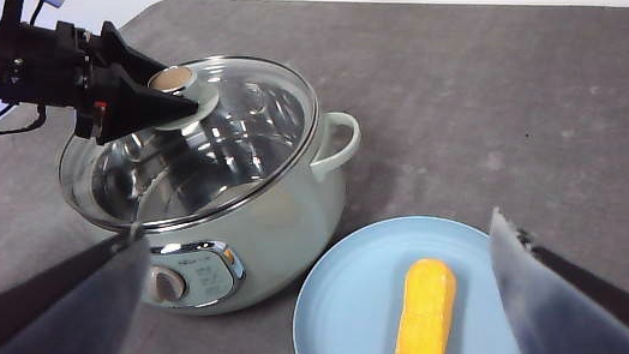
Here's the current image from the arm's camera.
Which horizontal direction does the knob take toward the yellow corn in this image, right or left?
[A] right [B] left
A

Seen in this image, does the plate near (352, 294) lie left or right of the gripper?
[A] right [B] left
A

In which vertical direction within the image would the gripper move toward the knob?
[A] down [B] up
A

